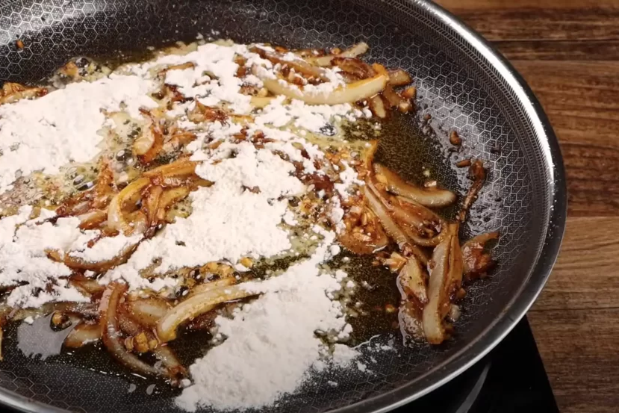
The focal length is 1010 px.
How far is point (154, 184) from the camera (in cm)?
39.0
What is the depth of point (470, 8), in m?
0.500
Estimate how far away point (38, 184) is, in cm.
39.4
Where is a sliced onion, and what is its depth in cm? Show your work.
Pixel: (329, 96)
Edges: (270, 90), (383, 87)
Size in pixels = sqrt((383 - 270)^2 + (90 - 87)^2) = 113 px
True size: about 4.8 cm
Depth = focal length * true size / size in pixels = 1010 * 4.8 / 113 = 42.9 cm
